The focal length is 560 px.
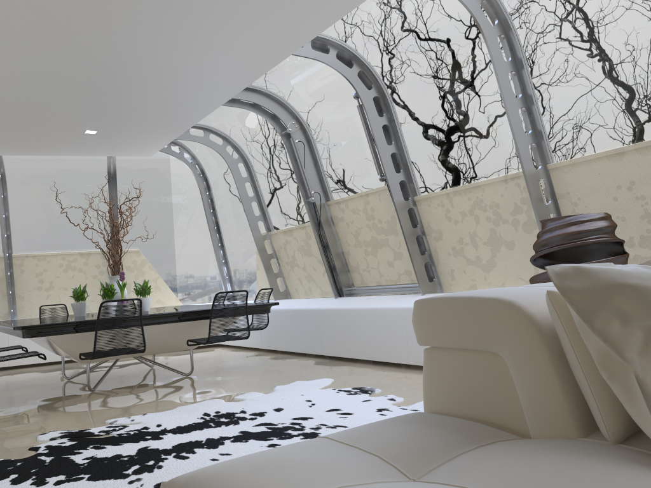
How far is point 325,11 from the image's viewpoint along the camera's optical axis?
4136 millimetres

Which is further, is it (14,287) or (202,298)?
(202,298)

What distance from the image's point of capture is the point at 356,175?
6489 millimetres

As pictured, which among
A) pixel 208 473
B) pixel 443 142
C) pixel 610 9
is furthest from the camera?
pixel 443 142

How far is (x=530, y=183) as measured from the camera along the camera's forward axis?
4463 millimetres

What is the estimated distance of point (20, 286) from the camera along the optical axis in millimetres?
8753

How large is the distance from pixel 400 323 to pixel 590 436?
4238mm

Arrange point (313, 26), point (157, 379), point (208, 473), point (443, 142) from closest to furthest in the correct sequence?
point (208, 473) < point (313, 26) < point (443, 142) < point (157, 379)

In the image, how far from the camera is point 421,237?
595cm

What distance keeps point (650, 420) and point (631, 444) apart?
0.16 m

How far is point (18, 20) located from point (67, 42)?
16.7 inches

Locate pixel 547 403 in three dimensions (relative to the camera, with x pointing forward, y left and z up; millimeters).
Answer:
(1520, -597, -429)

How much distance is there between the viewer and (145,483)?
275cm

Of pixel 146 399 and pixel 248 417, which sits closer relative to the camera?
pixel 248 417

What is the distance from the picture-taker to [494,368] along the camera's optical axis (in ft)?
5.53

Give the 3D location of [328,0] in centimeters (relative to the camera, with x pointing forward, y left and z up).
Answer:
(398, -2, 172)

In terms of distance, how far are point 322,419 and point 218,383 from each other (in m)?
2.15

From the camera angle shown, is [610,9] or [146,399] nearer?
[610,9]

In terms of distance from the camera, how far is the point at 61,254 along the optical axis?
8.87 meters

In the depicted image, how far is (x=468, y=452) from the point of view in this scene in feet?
4.62

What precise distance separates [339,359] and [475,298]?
520 cm

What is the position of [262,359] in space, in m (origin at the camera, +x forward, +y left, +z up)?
(7.26, 0.81, -1.49)

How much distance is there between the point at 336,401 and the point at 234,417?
30.9 inches
